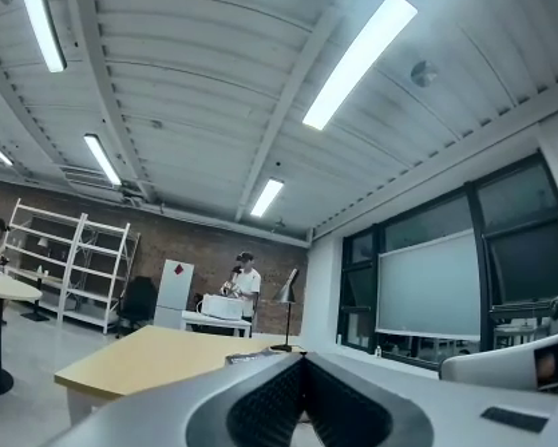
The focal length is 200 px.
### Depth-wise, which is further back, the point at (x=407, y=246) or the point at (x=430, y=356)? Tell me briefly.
The point at (x=407, y=246) is farther.

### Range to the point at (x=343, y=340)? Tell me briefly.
Roughly 3.26 m from the viewpoint.

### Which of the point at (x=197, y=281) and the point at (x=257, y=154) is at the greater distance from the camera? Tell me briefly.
Farther: the point at (x=197, y=281)

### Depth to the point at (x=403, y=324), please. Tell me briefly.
It's roughly 2.22 m from the lens.

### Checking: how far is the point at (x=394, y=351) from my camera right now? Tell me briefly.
Somewhere near 2.25 m.

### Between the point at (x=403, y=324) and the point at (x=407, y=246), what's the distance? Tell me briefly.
Close to 1.15 m.

